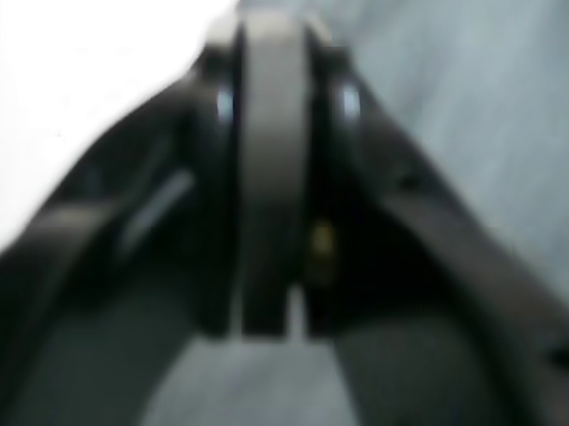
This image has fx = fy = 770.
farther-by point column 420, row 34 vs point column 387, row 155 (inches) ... 5.9
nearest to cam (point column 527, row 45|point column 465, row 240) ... point column 465, row 240
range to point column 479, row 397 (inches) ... 2.7
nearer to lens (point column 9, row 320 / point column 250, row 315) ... point column 9, row 320
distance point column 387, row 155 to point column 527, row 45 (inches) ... 6.6
